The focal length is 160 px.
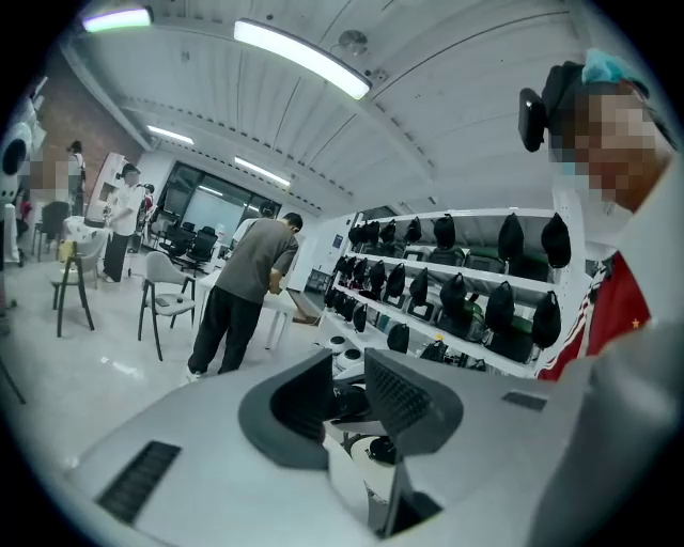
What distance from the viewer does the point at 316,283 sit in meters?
4.934

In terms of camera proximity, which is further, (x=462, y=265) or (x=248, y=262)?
(x=462, y=265)

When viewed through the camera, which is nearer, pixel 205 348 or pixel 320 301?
pixel 205 348

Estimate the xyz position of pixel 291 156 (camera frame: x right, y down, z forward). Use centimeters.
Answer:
(-101.2, -213.6, 255.3)

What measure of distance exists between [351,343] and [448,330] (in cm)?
116.1

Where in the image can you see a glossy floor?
(65, 362)

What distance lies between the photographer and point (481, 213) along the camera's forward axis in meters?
0.856

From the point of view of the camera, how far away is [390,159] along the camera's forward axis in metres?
1.973

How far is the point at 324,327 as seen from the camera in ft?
6.484

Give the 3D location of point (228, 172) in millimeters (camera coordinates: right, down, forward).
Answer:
(-3224, -2712, 3448)

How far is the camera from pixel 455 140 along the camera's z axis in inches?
48.94

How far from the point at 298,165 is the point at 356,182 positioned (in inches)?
46.27

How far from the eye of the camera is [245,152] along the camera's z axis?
8.483ft

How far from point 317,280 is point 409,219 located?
3948mm

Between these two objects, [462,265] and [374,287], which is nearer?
[462,265]

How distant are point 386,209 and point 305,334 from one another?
4.503 m

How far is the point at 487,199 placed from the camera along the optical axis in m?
2.122

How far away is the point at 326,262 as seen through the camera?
496.5 centimetres
